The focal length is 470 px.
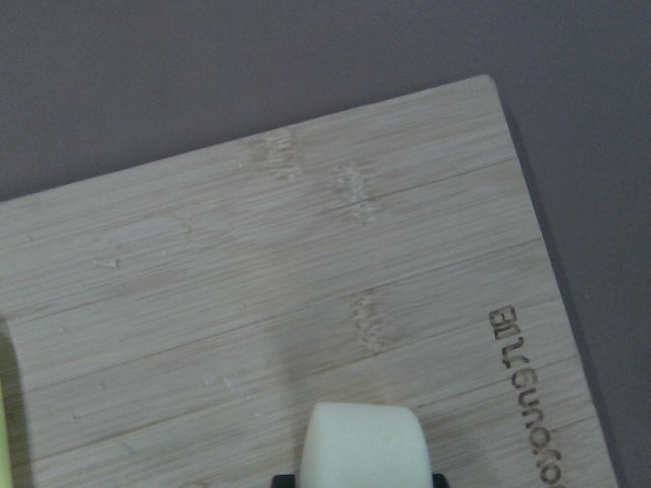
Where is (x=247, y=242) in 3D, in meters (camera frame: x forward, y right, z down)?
(0.162, -0.027, -0.001)

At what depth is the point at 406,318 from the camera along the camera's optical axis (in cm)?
16.5

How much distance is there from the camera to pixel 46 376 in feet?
0.50

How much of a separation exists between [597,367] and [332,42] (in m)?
0.16

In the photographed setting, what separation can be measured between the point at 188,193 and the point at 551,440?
0.504 ft

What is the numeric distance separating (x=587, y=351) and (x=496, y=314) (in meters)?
0.04

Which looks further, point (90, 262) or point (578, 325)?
point (578, 325)

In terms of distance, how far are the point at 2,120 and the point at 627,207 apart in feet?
0.79

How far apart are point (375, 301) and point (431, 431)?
0.05 m

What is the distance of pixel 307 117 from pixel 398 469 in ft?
0.41

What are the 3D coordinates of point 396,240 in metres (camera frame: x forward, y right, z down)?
(0.167, 0.025, -0.002)

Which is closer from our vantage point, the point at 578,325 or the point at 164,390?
the point at 164,390

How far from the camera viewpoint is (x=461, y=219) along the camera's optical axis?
16.9 cm

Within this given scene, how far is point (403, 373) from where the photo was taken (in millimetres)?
164

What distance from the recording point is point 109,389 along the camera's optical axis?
0.15 metres

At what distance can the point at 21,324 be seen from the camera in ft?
0.50

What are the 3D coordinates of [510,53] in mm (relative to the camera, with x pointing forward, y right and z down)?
(189, 74, -77)

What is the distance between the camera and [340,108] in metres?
0.18

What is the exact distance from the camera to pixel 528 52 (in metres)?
0.19

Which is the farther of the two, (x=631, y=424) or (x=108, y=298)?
(x=631, y=424)

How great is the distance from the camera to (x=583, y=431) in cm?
16.8
